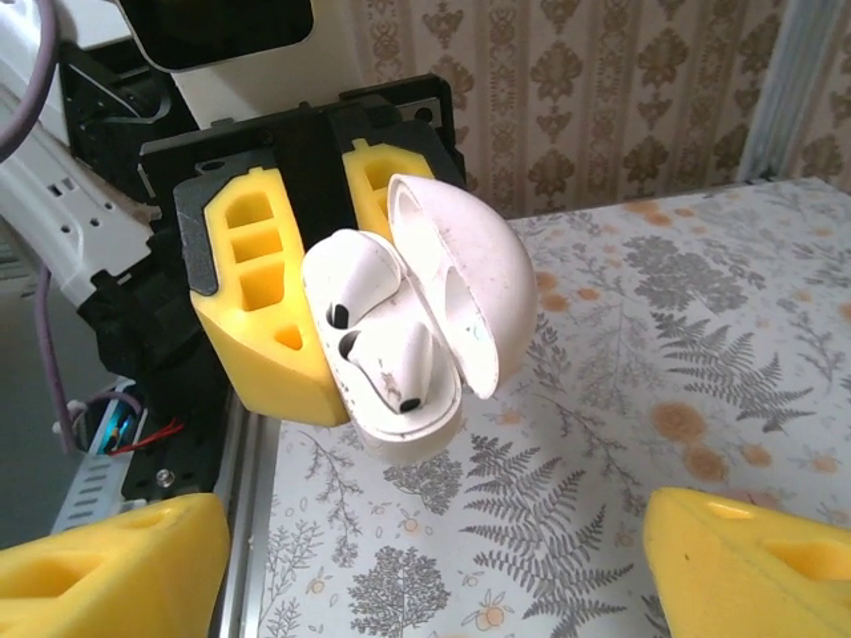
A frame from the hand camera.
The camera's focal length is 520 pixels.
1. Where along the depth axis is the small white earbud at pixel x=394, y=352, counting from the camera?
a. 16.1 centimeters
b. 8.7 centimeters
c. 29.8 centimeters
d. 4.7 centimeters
b.
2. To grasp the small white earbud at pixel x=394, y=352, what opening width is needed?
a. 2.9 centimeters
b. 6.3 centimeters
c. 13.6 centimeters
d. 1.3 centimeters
d.
